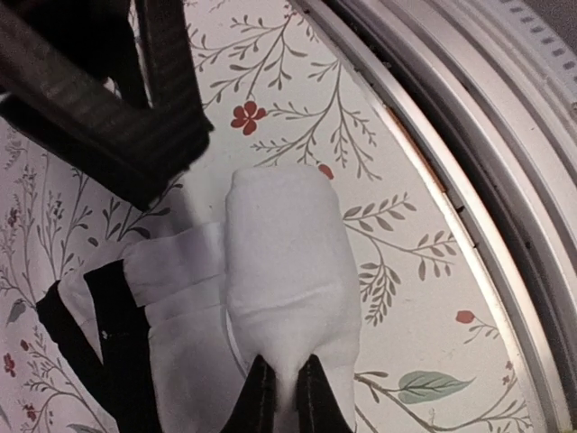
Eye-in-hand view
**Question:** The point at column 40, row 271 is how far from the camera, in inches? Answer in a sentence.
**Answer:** Seen from the camera, the point at column 40, row 271 lies at a depth of 5.7 in.

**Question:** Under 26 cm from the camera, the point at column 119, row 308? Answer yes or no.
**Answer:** yes

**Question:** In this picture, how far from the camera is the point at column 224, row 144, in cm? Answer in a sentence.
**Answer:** The camera is separated from the point at column 224, row 144 by 14.5 cm.

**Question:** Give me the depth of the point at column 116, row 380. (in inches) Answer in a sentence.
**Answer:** Along the camera's viewing axis, the point at column 116, row 380 is 4.4 in out.

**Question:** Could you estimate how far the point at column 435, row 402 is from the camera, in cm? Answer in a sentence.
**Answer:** Looking through the camera, the point at column 435, row 402 is about 10.0 cm away.

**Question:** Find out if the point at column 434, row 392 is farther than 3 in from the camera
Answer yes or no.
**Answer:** yes

